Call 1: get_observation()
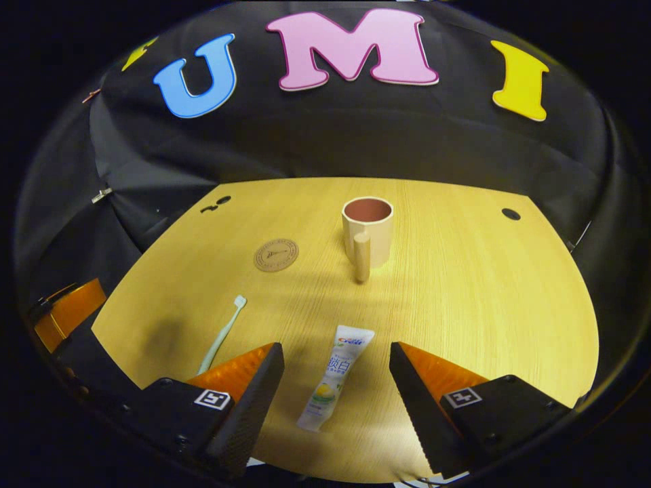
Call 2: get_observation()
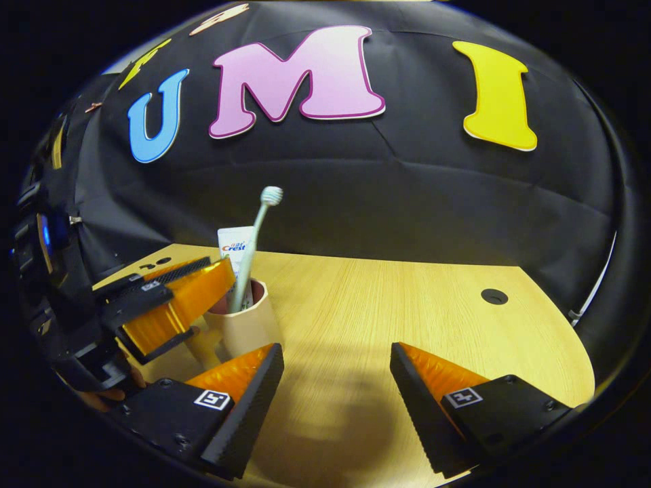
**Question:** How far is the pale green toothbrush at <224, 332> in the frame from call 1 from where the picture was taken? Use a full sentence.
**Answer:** The pale green toothbrush at <224, 332> in the frame from call 1 lies at roughly 29.6 cm from the camera.

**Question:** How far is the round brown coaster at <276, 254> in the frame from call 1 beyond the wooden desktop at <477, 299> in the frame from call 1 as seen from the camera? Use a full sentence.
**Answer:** The difference in camera distance, the round brown coaster at <276, 254> in the frame from call 1 minus the wooden desktop at <477, 299> in the frame from call 1, is 16.2 cm.

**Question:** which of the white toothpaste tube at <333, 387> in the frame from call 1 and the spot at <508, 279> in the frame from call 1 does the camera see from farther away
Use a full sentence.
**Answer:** Of the white toothpaste tube at <333, 387> in the frame from call 1 and the spot at <508, 279> in the frame from call 1, the more distant from the viewpoint is the spot at <508, 279> in the frame from call 1.

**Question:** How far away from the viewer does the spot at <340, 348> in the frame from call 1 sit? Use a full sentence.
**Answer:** Along the camera's viewing axis, the spot at <340, 348> in the frame from call 1 is 25.4 cm out.

